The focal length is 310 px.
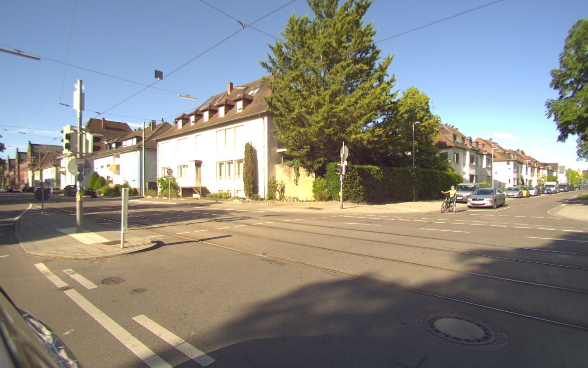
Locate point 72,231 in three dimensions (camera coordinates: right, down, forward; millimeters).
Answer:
(-6867, 1501, 9678)

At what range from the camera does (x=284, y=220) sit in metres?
13.2

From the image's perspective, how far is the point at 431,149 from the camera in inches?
1371

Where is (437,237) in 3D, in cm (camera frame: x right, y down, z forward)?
(421, 151, 869)

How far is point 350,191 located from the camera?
71.6ft

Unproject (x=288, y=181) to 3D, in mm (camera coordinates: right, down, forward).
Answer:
(-41, -159, 25552)

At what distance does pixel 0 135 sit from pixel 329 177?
43.3 metres

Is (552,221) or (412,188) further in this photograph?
(412,188)

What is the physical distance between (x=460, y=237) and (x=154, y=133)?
49.9 meters

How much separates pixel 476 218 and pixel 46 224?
18.8 metres

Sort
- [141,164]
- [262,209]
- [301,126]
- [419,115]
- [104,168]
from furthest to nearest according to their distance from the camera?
[104,168] > [141,164] > [419,115] > [301,126] > [262,209]

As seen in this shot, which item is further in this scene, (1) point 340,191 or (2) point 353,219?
(1) point 340,191

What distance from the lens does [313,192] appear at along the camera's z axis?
76.7ft

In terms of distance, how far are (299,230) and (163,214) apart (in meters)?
9.36

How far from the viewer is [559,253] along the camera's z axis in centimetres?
660

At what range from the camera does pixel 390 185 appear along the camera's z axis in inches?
975

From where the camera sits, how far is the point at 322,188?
22.9m

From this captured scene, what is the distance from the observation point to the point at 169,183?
3613 centimetres

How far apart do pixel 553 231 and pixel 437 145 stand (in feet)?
108

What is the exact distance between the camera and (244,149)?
28.2 meters

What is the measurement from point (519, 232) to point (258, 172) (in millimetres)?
19850

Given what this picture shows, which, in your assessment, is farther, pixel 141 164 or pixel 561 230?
pixel 141 164

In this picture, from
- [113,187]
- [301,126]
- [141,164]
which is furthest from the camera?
[113,187]
